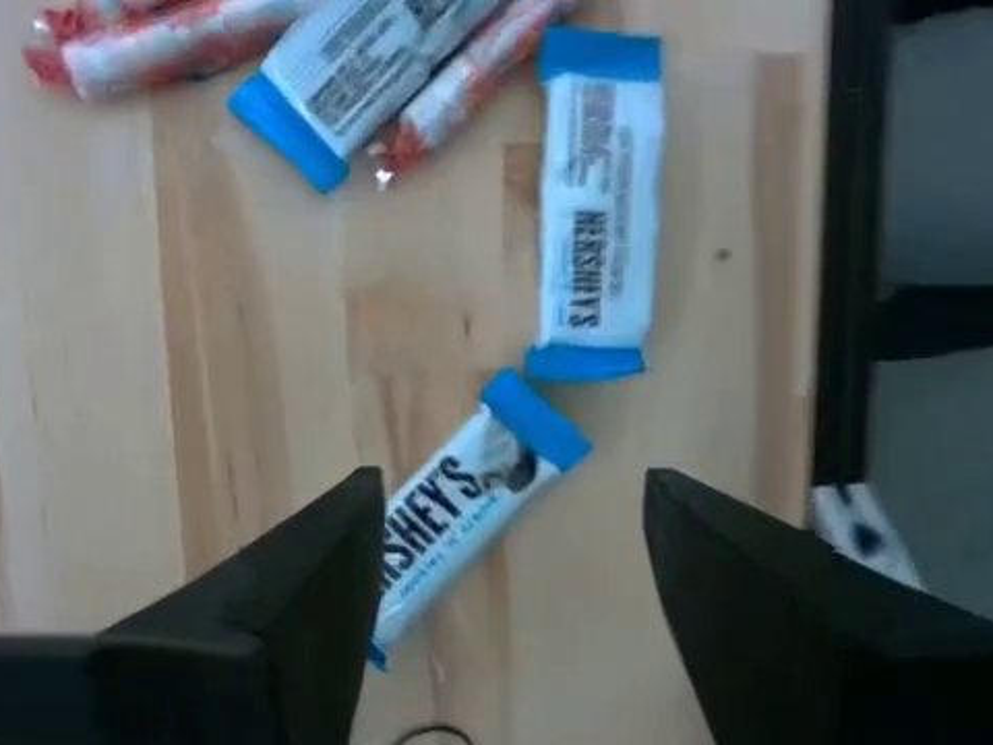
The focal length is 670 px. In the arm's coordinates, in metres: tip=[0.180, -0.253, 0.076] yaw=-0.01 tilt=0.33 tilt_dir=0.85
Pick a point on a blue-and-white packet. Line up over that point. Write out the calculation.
Blue-and-white packet: pixel (472, 497)
Spot straight below the gripper: (432, 418)
Gap right in the image ≈ 0.010 m
Gap up in the image ≈ -0.021 m
Image right, in the arm's axes = (cos(yaw), sin(yaw)) = (cos(-0.01), sin(-0.01)) = (1.000, -0.010)
Image up, in the arm's axes = (-sin(yaw), cos(yaw)) = (0.010, 1.000)
Move = gap right × image right + gap up × image up = 0.010 × (1.000, -0.010) + (-0.021) × (0.010, 1.000) = (0.010, -0.021) m
New position = tip + move = (0.180, -0.253) + (0.010, -0.021) = (0.190, -0.274) m
Length of the move = √(0.010² + (-0.021)²) = 0.023 m
Lined up already (within 0.02 m)? 0.023 ≥ 0.02, so no
